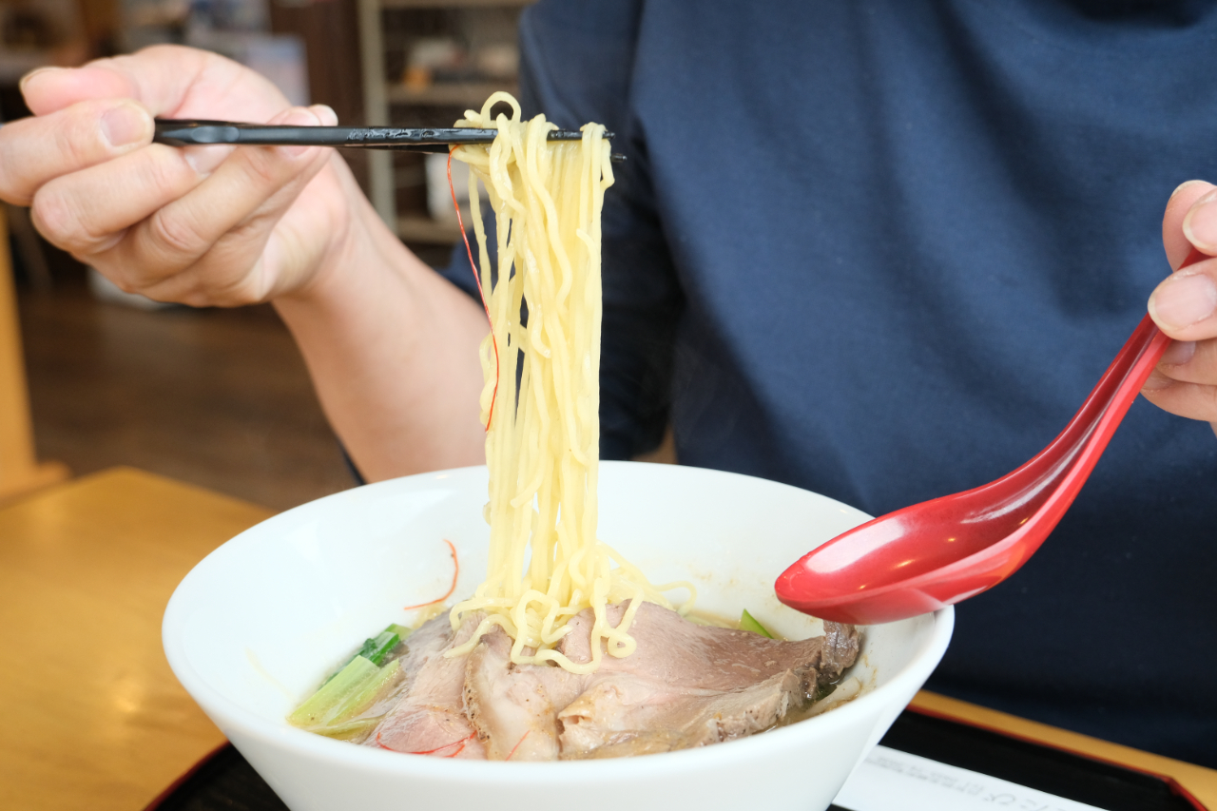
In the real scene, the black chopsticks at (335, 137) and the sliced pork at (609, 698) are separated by 6.3 inches, point to point.
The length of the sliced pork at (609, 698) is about 4.9 inches.
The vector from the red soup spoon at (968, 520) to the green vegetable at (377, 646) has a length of 6.8 inches.
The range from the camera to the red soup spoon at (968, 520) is 13.6 inches.
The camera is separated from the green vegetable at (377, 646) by 15.0 inches.
